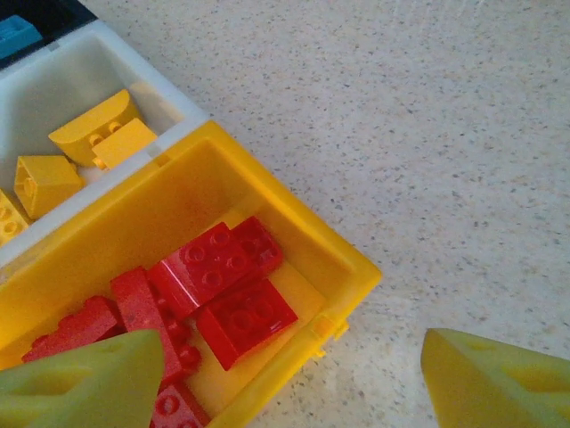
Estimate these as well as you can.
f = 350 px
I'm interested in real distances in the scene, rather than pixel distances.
- How far from pixel (86, 412) is pixel (251, 244)?
- approximately 15.1 cm
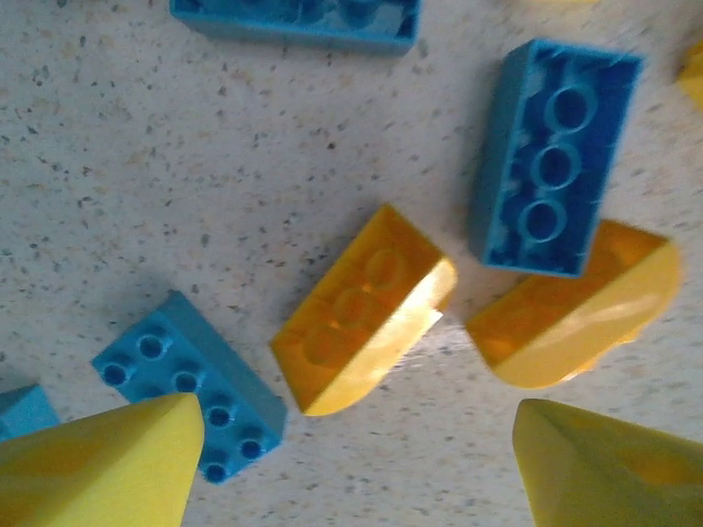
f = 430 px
- How far from pixel (527, 246) is pixel (97, 455)?
- approximately 11.8 cm
